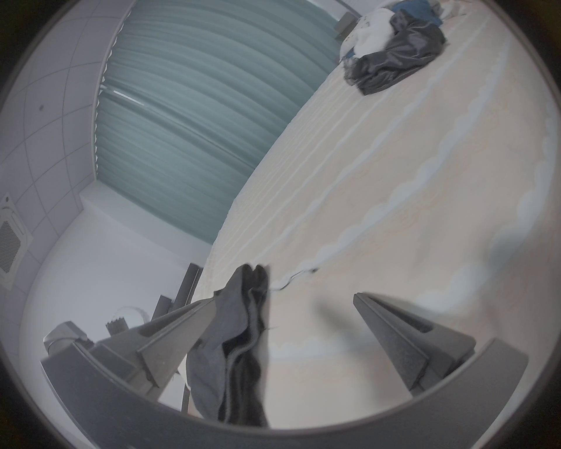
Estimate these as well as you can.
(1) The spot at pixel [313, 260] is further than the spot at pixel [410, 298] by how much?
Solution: About 8.4 centimeters
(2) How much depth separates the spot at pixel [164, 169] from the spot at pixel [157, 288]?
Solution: About 24.9 centimeters
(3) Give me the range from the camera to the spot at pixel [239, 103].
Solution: About 115.6 centimeters
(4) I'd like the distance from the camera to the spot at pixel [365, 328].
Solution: About 7.4 centimeters
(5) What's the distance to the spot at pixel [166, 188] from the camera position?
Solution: About 176.7 centimeters
